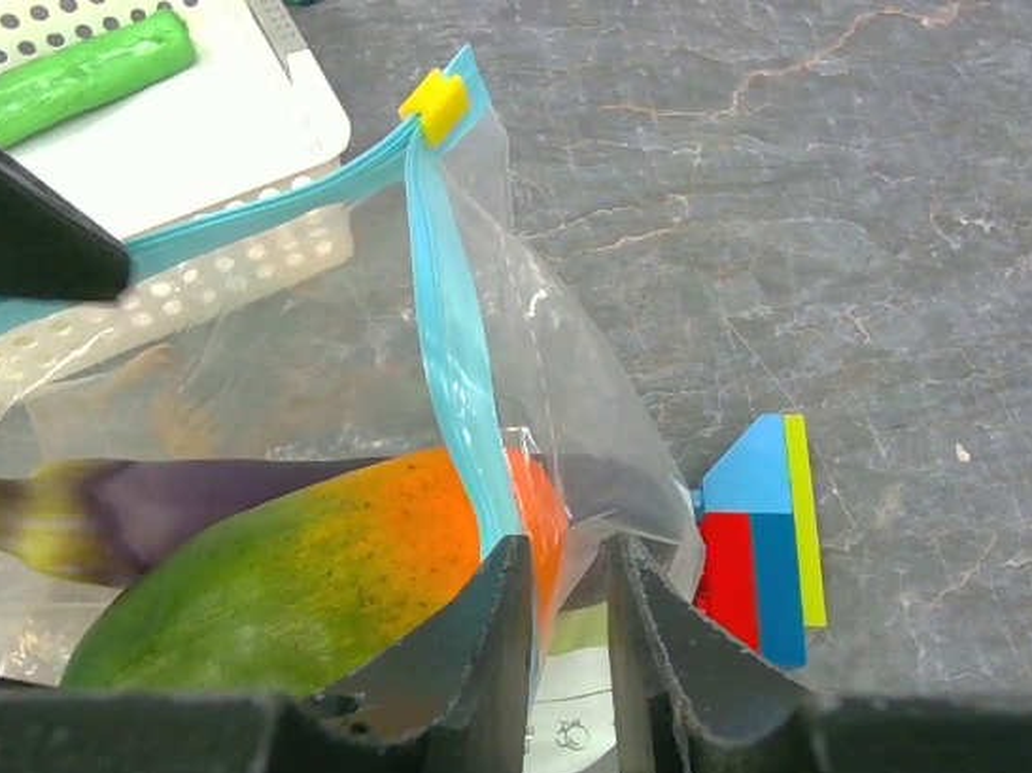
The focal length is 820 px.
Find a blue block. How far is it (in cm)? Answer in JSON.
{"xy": [745, 486], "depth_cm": 35.3}
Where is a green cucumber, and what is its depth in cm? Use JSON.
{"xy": [106, 67], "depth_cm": 43.2}
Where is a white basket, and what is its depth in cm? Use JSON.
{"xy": [229, 133], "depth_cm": 44.6}
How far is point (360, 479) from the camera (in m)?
0.186
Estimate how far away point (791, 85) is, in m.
0.494
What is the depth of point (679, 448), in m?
0.392
